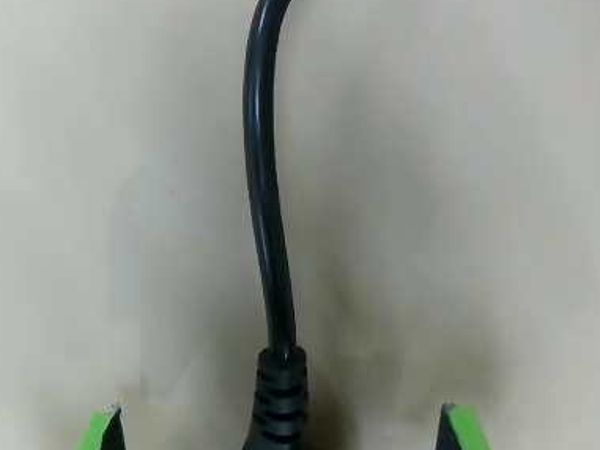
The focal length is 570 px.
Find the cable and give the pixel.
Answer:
(270,191)

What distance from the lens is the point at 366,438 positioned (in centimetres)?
16.6

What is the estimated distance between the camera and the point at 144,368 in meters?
0.161

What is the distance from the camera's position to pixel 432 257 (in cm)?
16.1

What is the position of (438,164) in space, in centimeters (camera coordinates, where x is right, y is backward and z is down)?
(3.9, -15.9, -1.7)

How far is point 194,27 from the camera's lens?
152 millimetres

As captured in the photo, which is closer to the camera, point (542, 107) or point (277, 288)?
point (277, 288)

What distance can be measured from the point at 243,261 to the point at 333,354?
0.038 meters

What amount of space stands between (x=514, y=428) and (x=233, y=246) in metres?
0.106

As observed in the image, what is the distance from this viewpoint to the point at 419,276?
161 mm

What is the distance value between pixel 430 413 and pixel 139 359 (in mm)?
90

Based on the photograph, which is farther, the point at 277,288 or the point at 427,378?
the point at 427,378

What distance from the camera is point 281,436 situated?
0.448ft

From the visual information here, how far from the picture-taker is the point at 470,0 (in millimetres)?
154

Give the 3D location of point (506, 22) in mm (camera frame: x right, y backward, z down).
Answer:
(61, -155, -60)

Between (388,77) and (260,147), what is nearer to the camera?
(260,147)

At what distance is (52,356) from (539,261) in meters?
0.150

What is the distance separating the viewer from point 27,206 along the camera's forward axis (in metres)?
0.155
